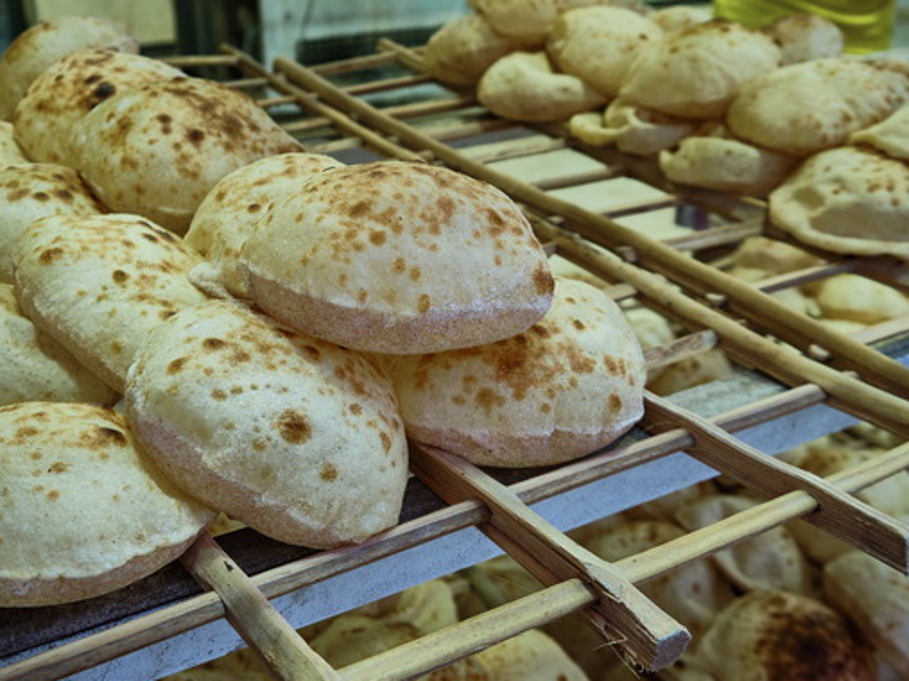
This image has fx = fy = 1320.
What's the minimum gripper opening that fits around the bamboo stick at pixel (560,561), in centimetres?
about 2.3 centimetres
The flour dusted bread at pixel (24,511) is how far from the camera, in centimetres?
about 60.1 centimetres
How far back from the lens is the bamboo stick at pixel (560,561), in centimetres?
about 62.4 centimetres
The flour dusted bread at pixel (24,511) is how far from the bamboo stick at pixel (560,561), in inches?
about 9.8 inches
